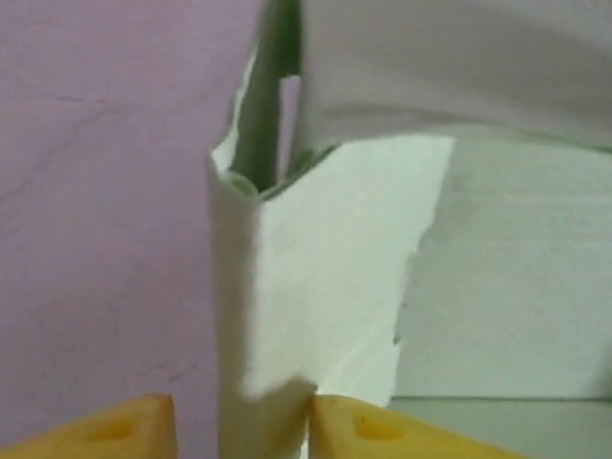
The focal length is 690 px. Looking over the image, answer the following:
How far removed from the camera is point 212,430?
0.145m

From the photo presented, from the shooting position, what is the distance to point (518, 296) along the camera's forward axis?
0.127 meters

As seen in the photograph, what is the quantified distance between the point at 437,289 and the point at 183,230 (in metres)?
0.083

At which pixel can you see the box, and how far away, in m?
[557, 280], 0.125 m

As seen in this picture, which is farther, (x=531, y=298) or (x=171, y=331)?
(x=171, y=331)

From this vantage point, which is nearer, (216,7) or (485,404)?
(485,404)

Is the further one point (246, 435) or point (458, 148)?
point (458, 148)

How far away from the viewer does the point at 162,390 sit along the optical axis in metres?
0.151

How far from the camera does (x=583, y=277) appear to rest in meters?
0.124

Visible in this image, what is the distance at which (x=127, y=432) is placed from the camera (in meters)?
0.079

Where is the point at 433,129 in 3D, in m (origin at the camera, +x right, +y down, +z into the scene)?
(0.011, -0.009, 0.063)

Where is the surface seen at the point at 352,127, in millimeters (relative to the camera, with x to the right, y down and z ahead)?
(4, -9, 62)

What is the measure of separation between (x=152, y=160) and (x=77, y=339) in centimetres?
6.6

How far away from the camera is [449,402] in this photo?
153 mm

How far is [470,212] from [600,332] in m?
0.045

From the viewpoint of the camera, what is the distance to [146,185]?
19.6 centimetres

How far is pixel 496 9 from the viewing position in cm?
7.4
